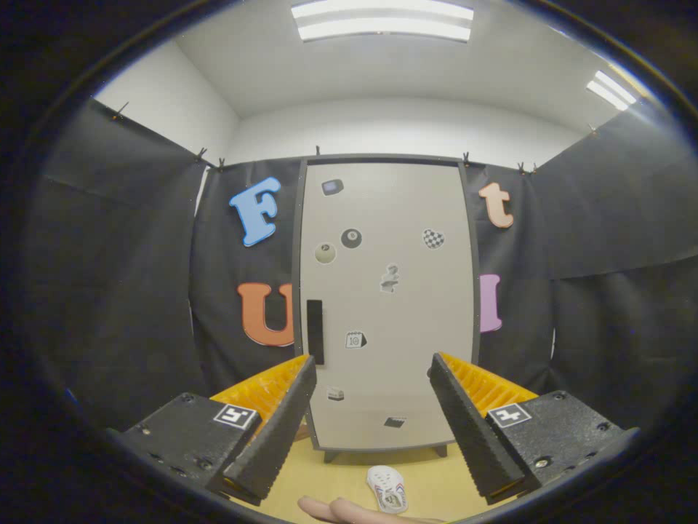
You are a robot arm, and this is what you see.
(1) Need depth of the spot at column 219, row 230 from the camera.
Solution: ~43.2 in
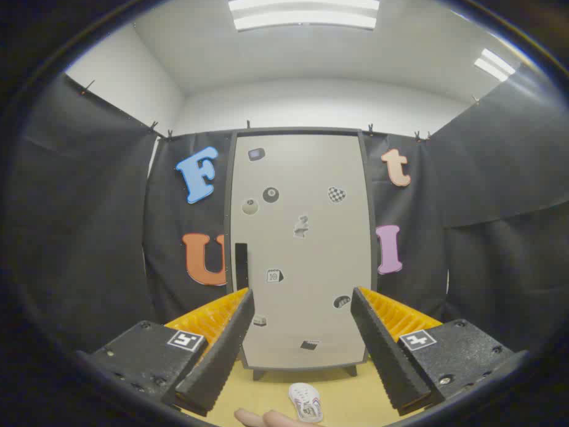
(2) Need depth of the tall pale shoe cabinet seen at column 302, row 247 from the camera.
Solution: ~18.7 in
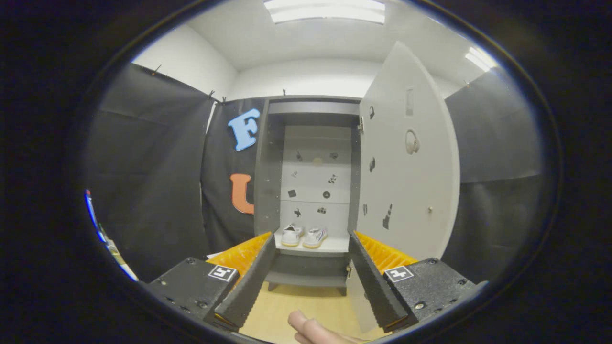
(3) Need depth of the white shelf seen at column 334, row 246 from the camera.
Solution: ~20.3 in
